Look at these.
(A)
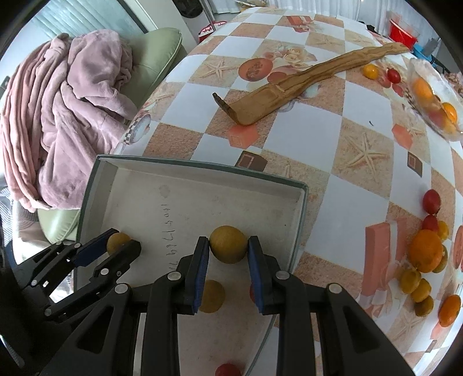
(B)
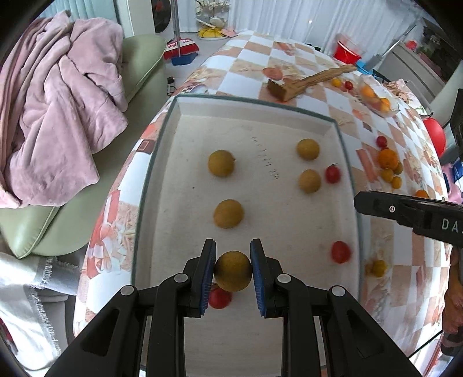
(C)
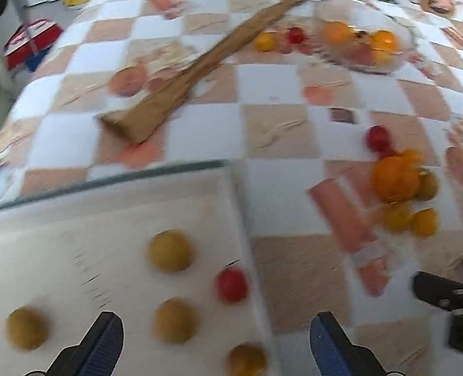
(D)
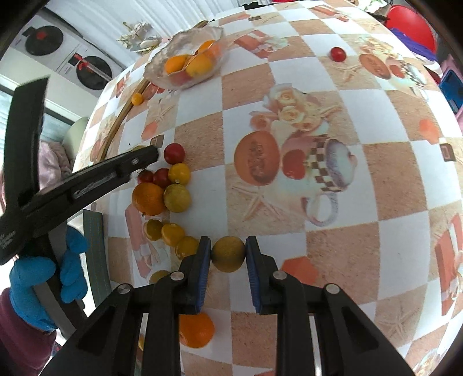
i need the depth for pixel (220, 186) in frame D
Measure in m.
0.161
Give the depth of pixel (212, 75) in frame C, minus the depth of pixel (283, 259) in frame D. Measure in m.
0.182
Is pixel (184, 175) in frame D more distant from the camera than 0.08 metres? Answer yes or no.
yes
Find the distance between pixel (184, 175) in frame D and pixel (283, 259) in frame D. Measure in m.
0.116
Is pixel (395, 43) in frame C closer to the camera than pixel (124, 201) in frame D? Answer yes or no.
no
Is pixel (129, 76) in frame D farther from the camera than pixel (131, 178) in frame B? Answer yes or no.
yes
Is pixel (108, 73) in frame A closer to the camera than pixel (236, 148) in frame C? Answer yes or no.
no
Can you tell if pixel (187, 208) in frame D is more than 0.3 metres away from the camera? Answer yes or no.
no
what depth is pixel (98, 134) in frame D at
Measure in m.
0.311
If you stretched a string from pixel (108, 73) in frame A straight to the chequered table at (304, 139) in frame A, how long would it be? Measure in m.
0.517
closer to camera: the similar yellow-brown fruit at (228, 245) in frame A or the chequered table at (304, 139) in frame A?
similar yellow-brown fruit
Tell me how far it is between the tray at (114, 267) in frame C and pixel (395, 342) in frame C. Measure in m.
0.195
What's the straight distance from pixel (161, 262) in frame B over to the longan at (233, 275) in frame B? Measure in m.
0.084
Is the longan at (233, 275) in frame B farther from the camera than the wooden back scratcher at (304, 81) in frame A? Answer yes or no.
no
